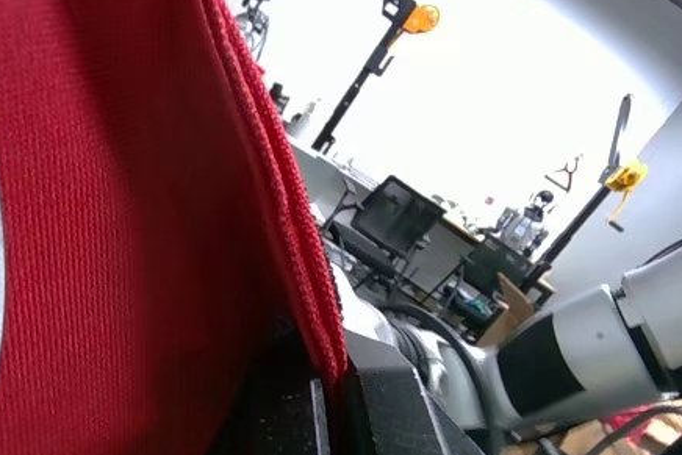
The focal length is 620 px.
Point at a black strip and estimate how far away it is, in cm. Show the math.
Pixel: (535, 372)
Endpoints: (521, 333), (550, 404)
Apparent span = sqrt((550 - 521)**2 + (404 - 333)**2) = 77 px
True span ~ 4.1 cm
Distance = focal length * true span / apparent span = 620 * 4.1 / 77 = 33.0 cm
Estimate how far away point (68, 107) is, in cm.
8.3
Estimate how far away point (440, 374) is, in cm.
35.1
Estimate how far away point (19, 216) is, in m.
0.08
